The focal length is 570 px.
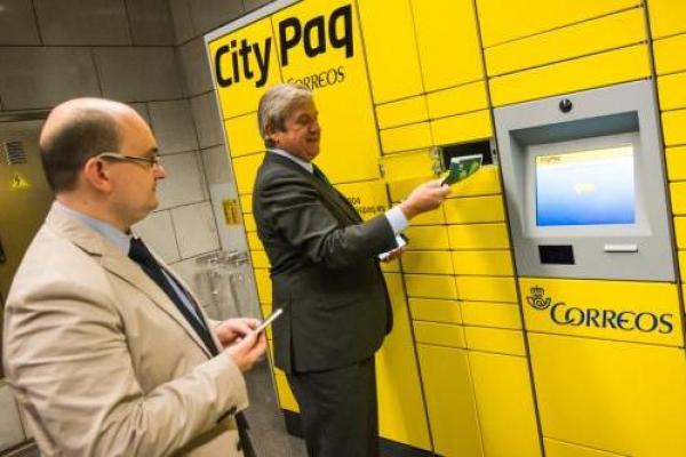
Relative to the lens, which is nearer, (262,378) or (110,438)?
(110,438)

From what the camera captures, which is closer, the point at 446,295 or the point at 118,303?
the point at 118,303

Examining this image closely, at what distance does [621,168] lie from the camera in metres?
1.73

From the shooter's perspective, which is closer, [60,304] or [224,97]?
[60,304]

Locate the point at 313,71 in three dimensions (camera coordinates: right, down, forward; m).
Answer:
(-0.13, -0.68, 2.46)

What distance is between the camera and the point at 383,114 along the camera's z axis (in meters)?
2.27

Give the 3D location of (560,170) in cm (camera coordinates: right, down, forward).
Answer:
(72, -19, 186)

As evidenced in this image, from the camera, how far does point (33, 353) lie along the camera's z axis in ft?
3.10

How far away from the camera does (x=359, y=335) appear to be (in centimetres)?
194

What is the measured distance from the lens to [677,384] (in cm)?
176

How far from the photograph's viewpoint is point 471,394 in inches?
90.7

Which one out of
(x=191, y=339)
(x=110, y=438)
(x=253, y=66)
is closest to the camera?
(x=110, y=438)

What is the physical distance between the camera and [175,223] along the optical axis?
4.57 meters

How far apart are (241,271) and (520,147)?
2805 millimetres

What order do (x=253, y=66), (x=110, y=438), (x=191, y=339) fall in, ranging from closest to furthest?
(x=110, y=438), (x=191, y=339), (x=253, y=66)

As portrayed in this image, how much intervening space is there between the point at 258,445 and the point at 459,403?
1284mm

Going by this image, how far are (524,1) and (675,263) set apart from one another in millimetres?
921

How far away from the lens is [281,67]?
259 centimetres

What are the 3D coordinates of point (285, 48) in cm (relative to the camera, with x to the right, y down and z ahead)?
(-26, -81, 254)

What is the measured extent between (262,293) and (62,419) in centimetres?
210

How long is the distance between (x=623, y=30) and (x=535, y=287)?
2.87 ft

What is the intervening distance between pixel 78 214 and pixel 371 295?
1.09m

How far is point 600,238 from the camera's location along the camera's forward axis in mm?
1793
